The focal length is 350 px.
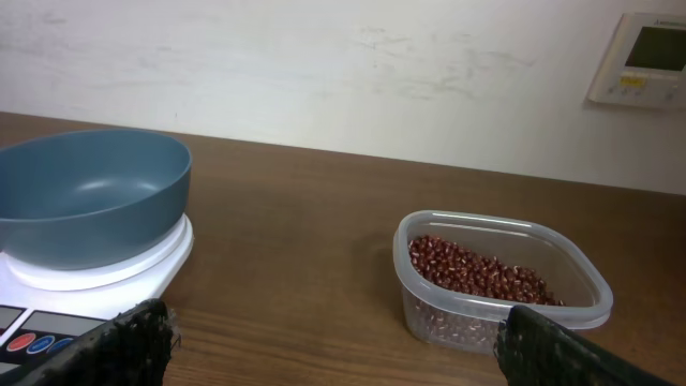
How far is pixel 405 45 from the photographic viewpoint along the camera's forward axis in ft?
1.753

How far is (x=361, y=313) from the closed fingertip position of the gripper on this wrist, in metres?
0.233

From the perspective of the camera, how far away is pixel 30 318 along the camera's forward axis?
10.07 inches

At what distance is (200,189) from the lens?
479 millimetres

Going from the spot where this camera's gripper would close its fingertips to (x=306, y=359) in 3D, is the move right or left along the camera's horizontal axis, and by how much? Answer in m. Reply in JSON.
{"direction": "left", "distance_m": 0.026}

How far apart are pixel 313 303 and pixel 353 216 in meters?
0.157

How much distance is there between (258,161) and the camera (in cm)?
57.0

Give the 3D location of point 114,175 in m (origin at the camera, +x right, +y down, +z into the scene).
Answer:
(-0.242, -0.018, 0.371)

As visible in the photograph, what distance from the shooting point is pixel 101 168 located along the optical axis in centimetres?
36.5

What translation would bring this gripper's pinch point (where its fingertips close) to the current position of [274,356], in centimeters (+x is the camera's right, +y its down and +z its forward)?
(-5.1, 9.3, 17.6)

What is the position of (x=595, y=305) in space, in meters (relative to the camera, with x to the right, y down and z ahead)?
(0.185, 0.082, 0.250)

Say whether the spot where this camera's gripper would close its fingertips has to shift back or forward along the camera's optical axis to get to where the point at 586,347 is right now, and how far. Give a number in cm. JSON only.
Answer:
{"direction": "back", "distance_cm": 2.7}

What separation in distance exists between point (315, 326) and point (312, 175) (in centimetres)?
28.4

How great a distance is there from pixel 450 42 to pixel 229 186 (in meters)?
0.393

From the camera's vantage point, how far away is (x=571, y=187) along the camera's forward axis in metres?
0.594

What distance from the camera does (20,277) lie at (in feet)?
0.897

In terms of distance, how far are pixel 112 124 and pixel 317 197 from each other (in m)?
0.453

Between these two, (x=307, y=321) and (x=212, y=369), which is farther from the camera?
(x=307, y=321)

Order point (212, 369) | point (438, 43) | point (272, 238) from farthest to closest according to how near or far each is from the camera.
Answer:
point (438, 43)
point (272, 238)
point (212, 369)

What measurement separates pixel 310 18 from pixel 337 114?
0.504 feet

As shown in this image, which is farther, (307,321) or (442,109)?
(442,109)

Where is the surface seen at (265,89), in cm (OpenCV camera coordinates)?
(-12.7, -17.4, 59.0)

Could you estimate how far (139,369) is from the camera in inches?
3.23

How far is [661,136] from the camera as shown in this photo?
56.1cm

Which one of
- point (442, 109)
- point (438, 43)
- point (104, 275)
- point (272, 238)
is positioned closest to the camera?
point (104, 275)

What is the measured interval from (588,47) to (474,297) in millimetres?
480

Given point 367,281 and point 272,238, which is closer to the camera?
point 367,281
